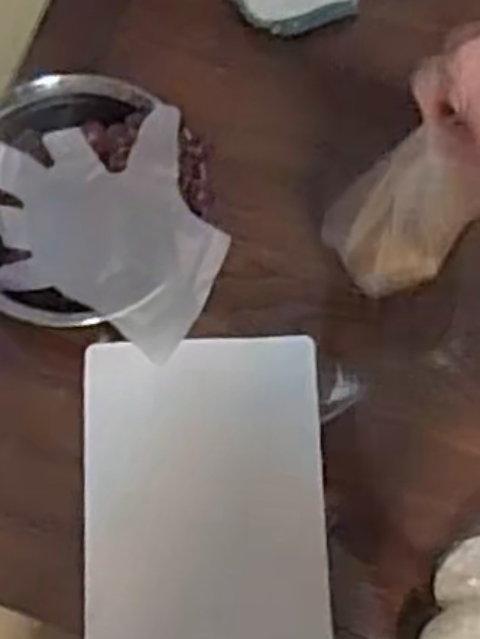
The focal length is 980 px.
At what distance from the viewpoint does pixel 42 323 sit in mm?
829

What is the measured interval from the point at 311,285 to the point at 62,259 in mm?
258

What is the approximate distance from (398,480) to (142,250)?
14.34 inches

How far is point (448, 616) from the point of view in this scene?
0.75 meters

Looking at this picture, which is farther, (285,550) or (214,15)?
(214,15)

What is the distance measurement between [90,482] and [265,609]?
181 mm

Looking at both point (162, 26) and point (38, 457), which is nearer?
point (38, 457)

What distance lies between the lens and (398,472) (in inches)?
38.29

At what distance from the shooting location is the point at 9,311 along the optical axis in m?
0.84

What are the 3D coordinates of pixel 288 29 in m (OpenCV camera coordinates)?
(0.047, -0.283, 0.971)

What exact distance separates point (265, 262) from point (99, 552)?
32.0 centimetres

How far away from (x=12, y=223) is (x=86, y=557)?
29.1cm

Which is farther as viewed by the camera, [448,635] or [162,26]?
[162,26]

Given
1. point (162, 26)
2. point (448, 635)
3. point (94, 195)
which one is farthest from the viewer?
point (162, 26)

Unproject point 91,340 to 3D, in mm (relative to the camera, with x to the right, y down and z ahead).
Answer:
(-132, 19, 865)

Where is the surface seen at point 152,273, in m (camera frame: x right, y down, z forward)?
(-0.071, -0.037, 0.795)

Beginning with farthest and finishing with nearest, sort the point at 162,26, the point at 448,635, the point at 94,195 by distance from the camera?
the point at 162,26
the point at 94,195
the point at 448,635

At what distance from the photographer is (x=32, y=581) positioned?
0.83 meters

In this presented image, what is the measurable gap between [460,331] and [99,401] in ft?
1.16

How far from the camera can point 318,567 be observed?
81.2cm

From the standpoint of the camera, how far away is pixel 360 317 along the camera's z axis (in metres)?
0.96

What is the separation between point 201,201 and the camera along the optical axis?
0.81 metres

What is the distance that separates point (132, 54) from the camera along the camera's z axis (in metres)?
0.97
